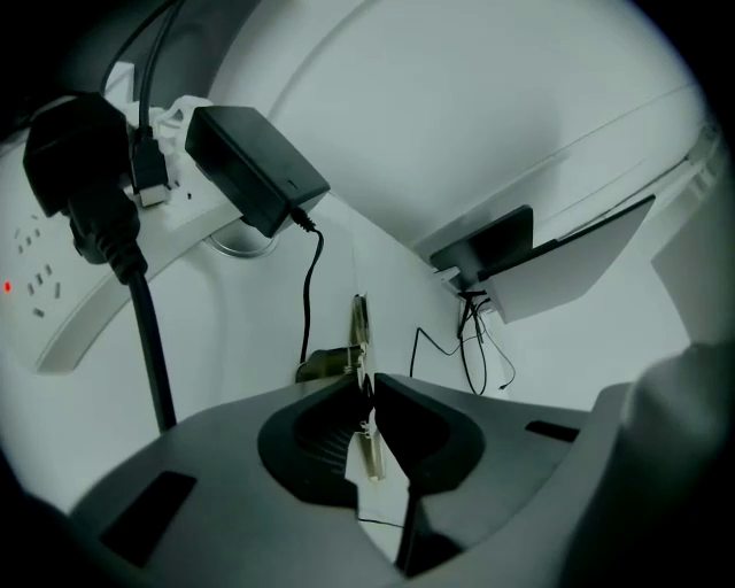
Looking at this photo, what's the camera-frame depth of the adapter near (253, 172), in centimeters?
It's about 6.6 cm away.

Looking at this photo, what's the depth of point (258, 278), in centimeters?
It's about 11.4 cm away.

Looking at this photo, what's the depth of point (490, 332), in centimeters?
It's about 89.1 cm away.

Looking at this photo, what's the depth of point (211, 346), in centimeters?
It's about 7.6 cm away.

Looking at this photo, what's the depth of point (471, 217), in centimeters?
It's about 40.1 cm away.

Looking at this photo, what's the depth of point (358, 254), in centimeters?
It's about 21.7 cm away.

